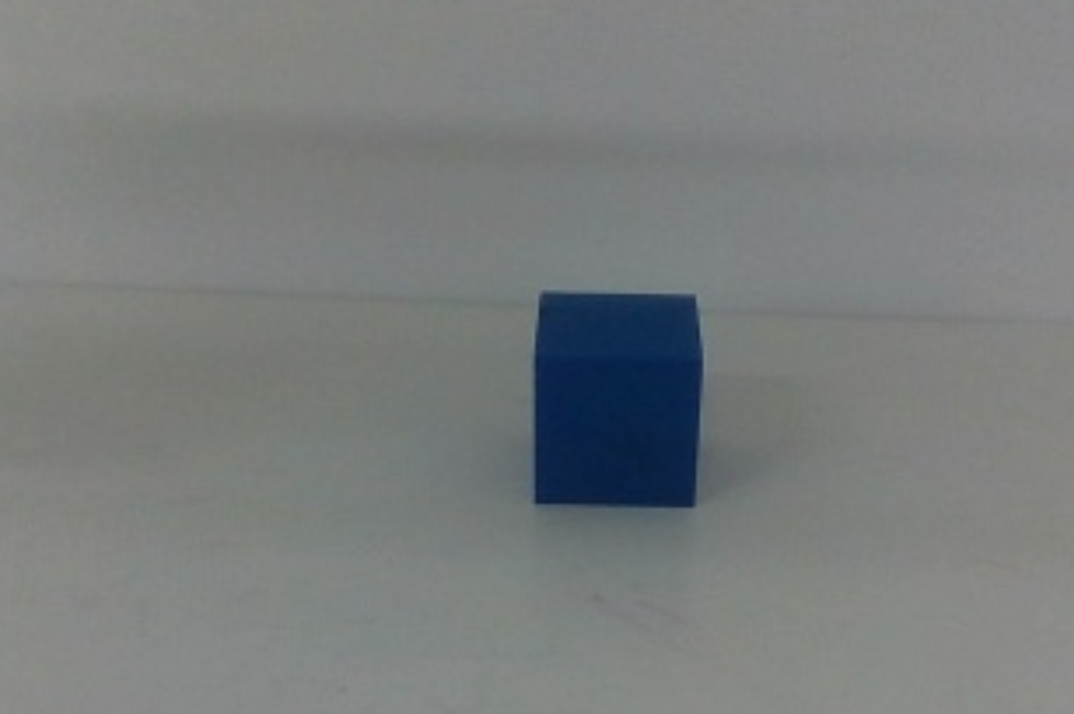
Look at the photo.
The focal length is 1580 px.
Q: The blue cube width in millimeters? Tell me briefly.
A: Around 50 mm across.
